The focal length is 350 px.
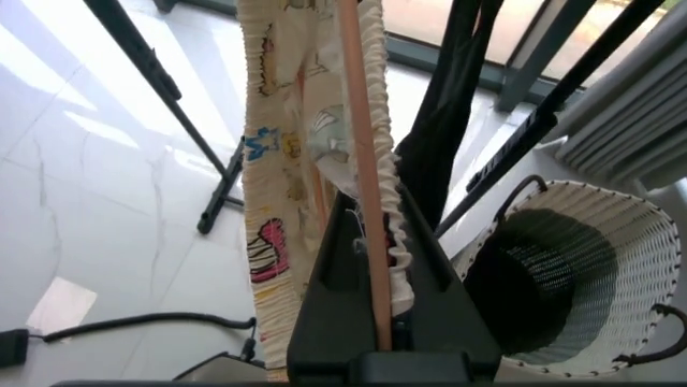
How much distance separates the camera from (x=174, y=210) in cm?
145.6

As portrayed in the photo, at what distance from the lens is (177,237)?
141.1 centimetres
